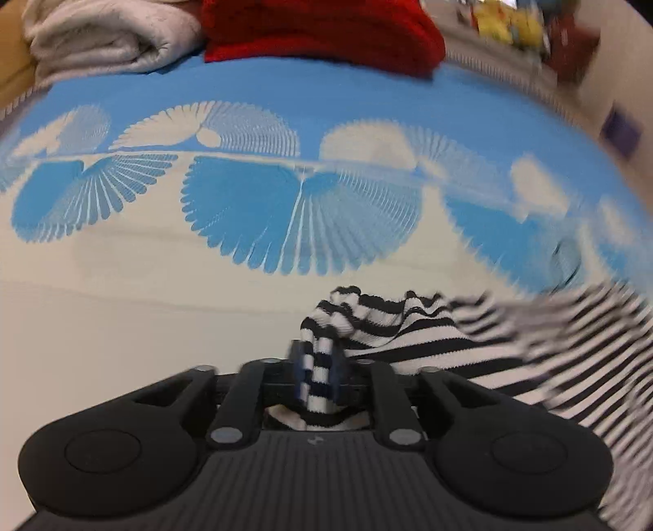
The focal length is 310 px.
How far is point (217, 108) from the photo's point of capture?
399mm

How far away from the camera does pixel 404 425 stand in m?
0.063

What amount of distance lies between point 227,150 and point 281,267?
7.34 inches

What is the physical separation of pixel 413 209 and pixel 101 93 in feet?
2.170

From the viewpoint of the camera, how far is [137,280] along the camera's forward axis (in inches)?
8.69

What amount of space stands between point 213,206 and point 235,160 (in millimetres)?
80

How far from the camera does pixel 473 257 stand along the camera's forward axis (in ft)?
0.917

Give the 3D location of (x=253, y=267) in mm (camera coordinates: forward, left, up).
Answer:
(242, 53, 4)

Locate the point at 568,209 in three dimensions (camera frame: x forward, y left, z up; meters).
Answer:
(0.377, -0.425, 0.108)

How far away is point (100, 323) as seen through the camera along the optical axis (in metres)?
0.193

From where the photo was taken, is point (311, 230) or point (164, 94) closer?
point (311, 230)

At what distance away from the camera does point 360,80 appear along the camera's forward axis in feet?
1.755

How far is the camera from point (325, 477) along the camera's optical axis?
0.047m

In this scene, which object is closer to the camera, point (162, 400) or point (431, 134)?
point (162, 400)

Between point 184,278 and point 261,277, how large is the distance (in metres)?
0.064

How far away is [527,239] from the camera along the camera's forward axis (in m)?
0.313

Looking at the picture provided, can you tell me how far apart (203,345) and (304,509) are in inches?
7.02

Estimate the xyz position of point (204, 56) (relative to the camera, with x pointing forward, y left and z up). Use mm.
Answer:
(551, 275, 519)

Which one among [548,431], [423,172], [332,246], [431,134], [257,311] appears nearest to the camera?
[548,431]

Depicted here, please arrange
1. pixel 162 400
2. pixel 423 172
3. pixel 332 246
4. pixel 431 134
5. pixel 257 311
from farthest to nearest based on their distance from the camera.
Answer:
pixel 431 134
pixel 423 172
pixel 332 246
pixel 257 311
pixel 162 400

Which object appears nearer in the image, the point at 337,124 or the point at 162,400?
the point at 162,400

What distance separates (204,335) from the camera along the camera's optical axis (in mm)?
204

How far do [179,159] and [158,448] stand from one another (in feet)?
1.124
